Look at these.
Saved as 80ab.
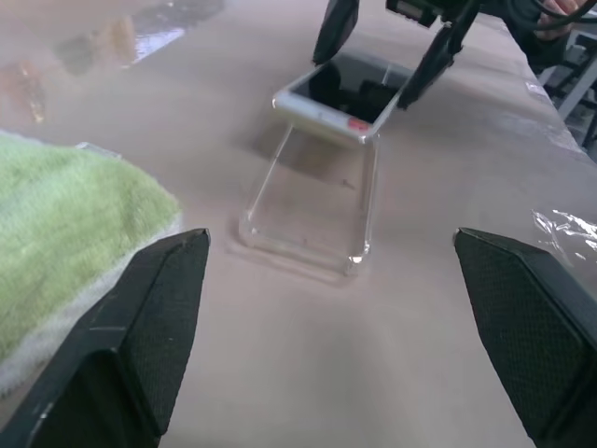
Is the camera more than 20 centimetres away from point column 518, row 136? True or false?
True
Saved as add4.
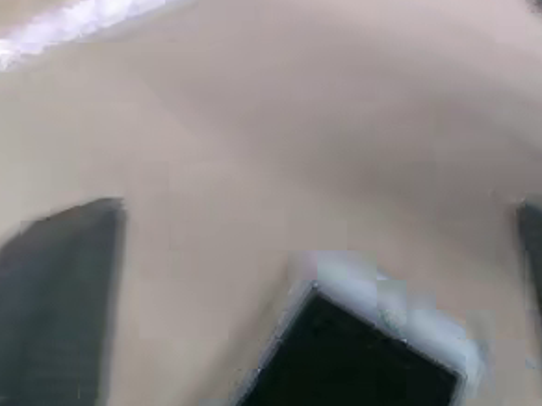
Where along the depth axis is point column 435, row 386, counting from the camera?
19.9 centimetres
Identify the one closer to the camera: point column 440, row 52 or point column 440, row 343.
Point column 440, row 343
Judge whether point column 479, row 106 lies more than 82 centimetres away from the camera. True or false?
False
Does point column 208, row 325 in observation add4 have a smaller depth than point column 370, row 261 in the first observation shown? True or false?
False
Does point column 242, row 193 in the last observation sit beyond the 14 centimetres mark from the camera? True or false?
True
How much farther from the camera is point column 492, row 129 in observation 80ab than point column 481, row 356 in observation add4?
6.9 centimetres
